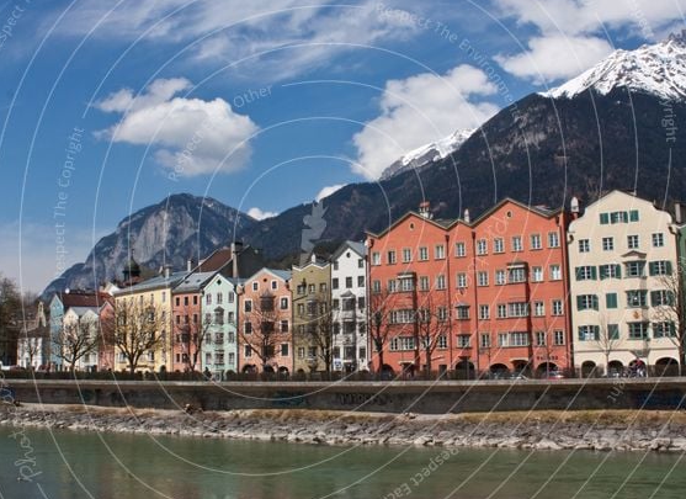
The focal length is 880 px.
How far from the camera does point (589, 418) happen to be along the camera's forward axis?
158 feet

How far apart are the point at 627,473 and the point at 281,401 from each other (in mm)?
29720

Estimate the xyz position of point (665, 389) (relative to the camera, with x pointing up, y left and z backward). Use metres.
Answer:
(-7.64, -17.51, -48.34)

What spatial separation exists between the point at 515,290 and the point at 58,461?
3623cm

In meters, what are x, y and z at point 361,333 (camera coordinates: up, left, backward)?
(-6.94, -1.52, -72.90)

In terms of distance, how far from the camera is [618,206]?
62.9 meters

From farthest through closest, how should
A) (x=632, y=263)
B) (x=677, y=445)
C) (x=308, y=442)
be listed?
(x=632, y=263) → (x=308, y=442) → (x=677, y=445)

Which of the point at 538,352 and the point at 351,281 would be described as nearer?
the point at 538,352

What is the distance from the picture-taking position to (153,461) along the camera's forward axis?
42.5 meters

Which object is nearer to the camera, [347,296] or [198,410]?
[198,410]

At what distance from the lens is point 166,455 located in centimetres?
4540

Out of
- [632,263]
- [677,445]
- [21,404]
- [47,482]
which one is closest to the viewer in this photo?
[47,482]

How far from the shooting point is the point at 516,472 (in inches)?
1449

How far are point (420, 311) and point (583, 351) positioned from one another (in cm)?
1265

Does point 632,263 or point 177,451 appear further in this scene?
point 632,263

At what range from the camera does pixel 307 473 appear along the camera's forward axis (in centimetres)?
3819

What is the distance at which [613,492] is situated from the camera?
31752 millimetres

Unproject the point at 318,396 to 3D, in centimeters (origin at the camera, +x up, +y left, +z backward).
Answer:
(-999, 168, -5976)

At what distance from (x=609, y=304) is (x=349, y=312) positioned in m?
21.9

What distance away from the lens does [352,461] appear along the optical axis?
4219 centimetres

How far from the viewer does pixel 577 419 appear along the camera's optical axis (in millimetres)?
48410

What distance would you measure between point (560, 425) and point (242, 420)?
70.5 ft

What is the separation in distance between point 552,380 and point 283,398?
1895 centimetres
